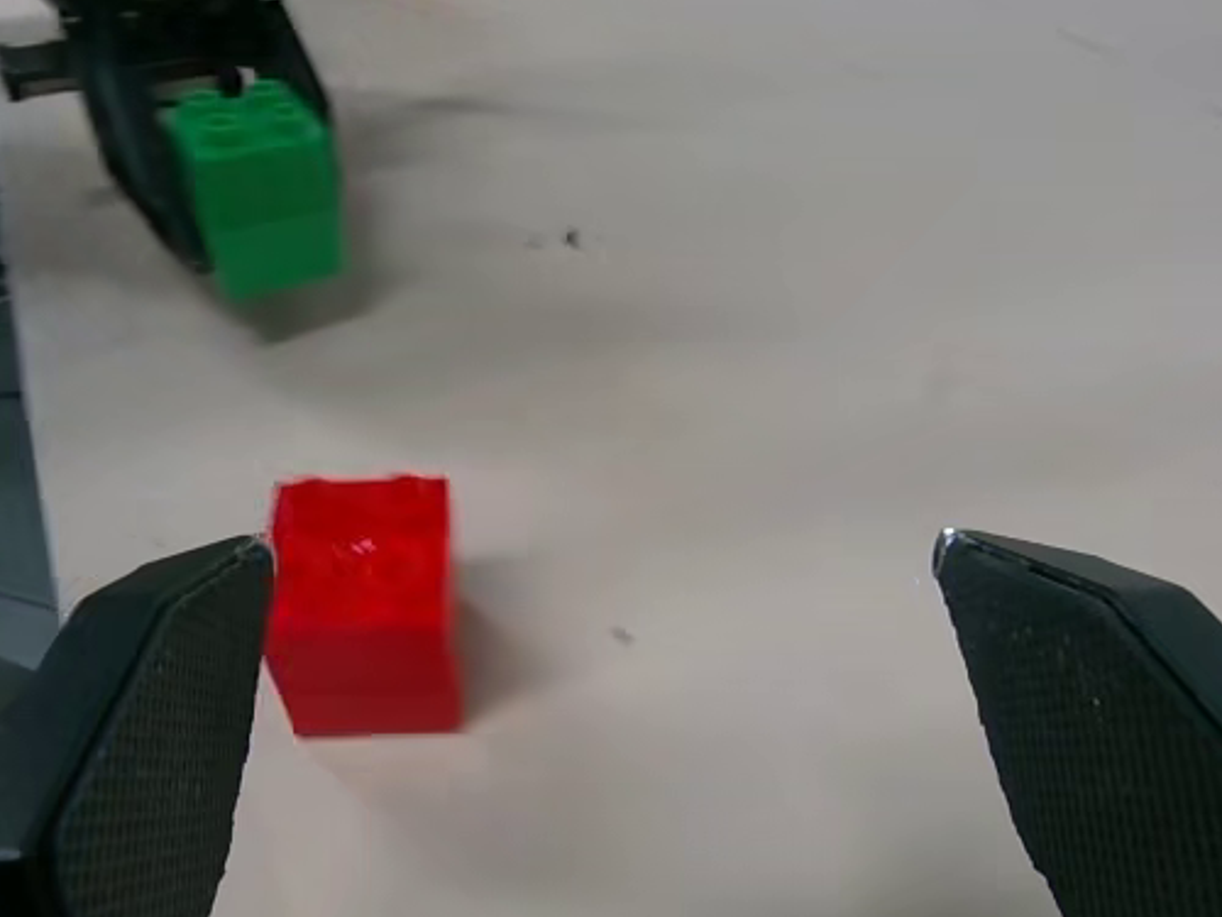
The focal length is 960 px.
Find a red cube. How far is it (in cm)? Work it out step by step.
Position in the image: (358, 656)
Edge pixels: (357, 483), (364, 735)
Size in pixels = sqrt((364 - 357)^2 + (735 - 483)^2) = 252 px
Real size: about 4.6 cm
Distance from the camera = focal length * real size / size in pixels = 960 * 4.6 / 252 = 17.5 cm
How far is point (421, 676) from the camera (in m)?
0.165
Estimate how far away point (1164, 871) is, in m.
0.067
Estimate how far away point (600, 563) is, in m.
0.201
